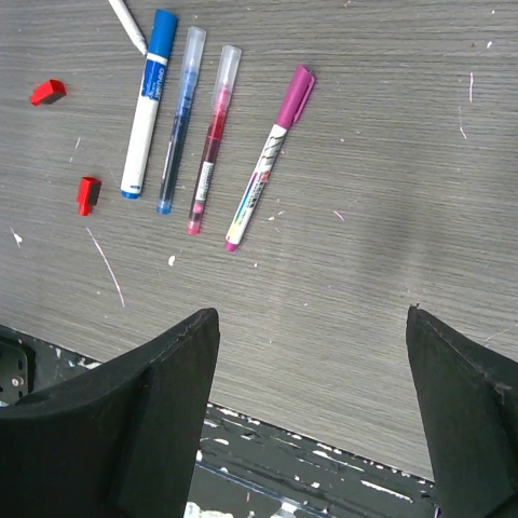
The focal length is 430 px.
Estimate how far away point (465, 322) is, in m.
0.275
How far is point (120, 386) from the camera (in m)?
0.080
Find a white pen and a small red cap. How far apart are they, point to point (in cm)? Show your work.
White pen: pixel (134, 35), depth ≈ 32.4 cm
Small red cap: pixel (89, 188), depth ≈ 35.9 cm
Gap in the image plane ≈ 12.4 cm
Depth gap = 35.9 − 32.4 = 3.5 cm
Straight-line distance = √(gap in the image plane² + depth gap²) = √(12.4² + 3.5²) = 12.9 cm
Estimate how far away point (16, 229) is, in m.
0.417
